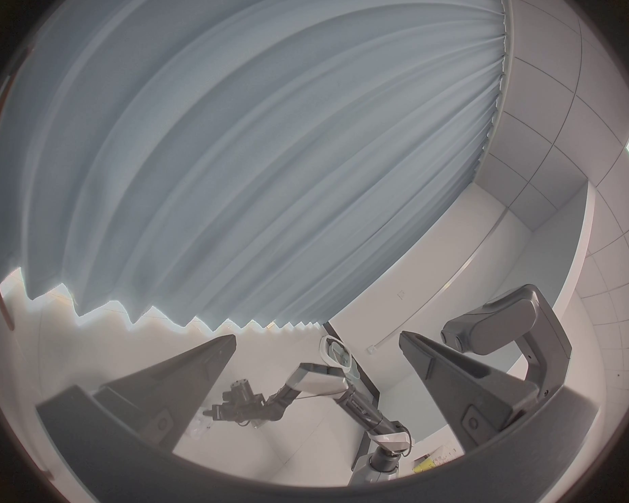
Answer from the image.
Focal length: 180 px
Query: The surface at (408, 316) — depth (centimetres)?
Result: Depth: 172.7 cm.
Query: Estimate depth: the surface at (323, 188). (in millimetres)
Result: 553 mm from the camera.
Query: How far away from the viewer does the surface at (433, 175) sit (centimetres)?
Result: It's roughly 94.2 cm from the lens.
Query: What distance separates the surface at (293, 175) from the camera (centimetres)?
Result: About 50.9 cm.
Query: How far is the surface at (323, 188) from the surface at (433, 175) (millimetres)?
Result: My estimate is 882 mm.
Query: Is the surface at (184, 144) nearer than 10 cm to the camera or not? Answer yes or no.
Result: No.
